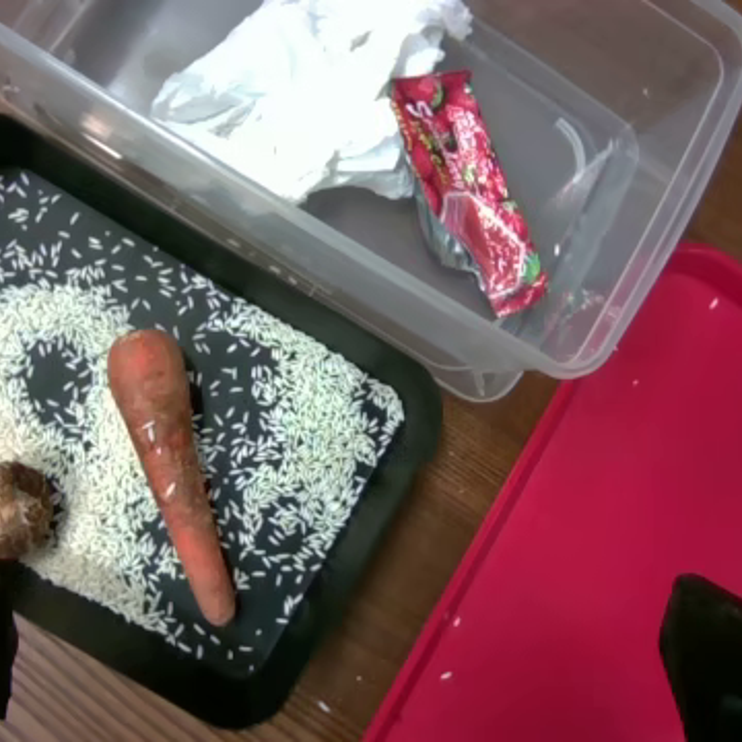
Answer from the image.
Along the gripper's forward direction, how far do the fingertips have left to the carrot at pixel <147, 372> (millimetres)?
203 millimetres

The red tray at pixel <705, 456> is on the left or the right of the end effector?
right

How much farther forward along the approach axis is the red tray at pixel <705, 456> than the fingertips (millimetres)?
243 millimetres

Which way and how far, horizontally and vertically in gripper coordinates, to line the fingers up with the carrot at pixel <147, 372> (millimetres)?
left by 89 millimetres / down by 62 millimetres

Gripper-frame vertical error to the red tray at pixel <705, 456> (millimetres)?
down by 133 millimetres

